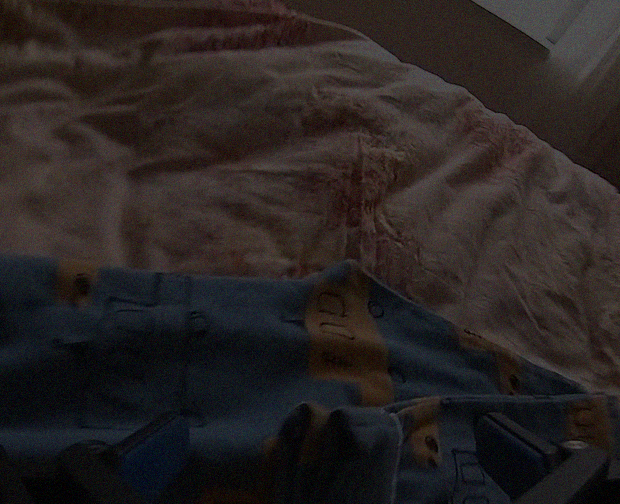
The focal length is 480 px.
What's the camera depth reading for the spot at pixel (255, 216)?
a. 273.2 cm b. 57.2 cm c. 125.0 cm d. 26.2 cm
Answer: d. 26.2 cm
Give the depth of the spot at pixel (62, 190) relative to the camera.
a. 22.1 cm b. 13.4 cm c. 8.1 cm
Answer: a. 22.1 cm
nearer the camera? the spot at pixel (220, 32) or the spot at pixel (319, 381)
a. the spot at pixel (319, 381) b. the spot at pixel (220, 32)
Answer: a. the spot at pixel (319, 381)
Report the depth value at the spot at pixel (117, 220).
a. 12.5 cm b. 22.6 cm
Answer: b. 22.6 cm
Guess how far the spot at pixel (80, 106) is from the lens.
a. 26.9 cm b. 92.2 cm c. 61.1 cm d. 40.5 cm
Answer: a. 26.9 cm
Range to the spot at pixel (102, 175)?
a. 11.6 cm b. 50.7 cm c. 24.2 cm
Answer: c. 24.2 cm
